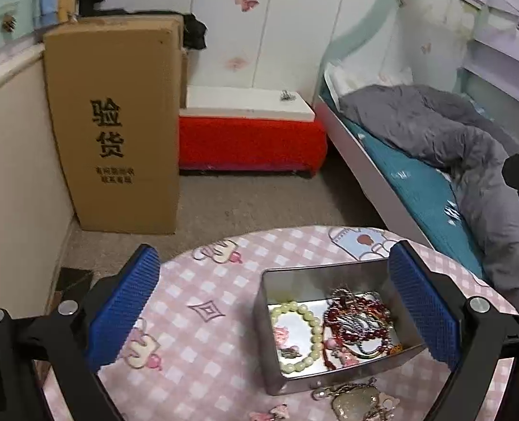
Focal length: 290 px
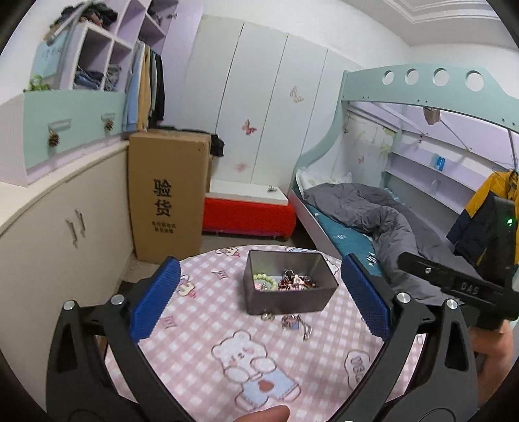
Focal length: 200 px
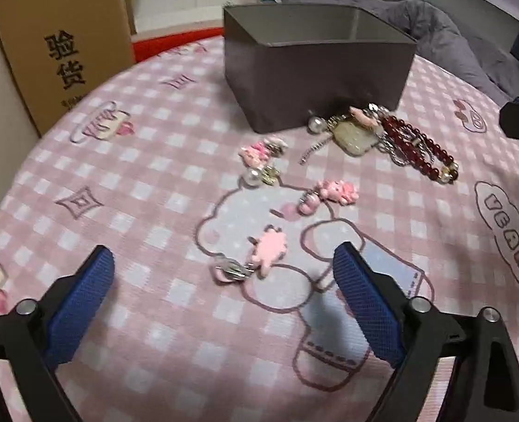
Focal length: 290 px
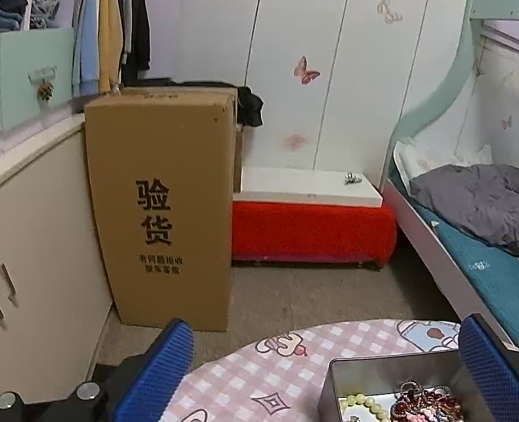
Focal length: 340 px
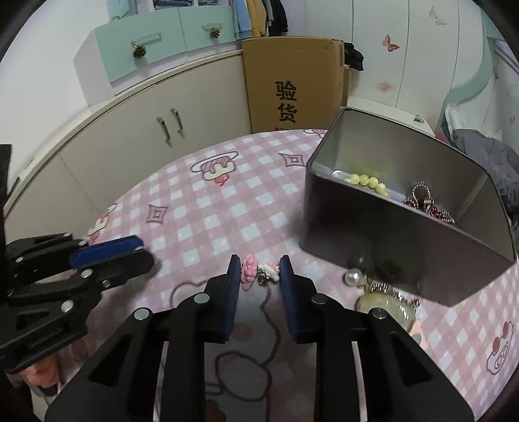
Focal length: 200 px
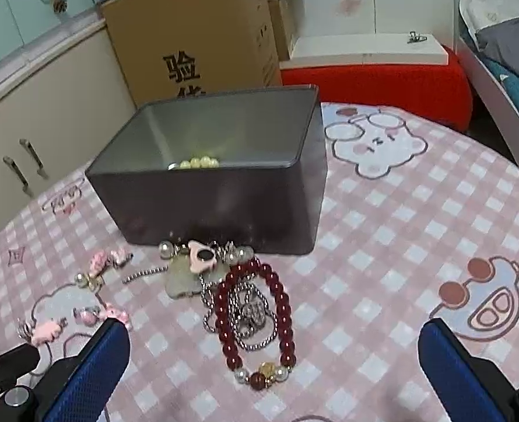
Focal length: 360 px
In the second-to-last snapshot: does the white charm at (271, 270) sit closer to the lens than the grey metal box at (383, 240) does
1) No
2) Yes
1) No
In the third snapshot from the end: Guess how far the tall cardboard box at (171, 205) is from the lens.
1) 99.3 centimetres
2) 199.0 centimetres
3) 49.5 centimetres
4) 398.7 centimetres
1) 99.3 centimetres
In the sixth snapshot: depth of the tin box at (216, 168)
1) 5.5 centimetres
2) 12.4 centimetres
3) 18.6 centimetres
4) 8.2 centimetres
3) 18.6 centimetres
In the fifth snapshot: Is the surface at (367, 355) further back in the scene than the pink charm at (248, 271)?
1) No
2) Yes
1) No
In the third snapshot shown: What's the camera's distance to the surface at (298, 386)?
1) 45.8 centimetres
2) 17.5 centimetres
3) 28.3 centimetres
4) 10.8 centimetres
4) 10.8 centimetres
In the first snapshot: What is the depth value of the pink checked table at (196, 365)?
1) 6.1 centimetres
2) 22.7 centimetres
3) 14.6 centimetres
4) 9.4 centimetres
2) 22.7 centimetres
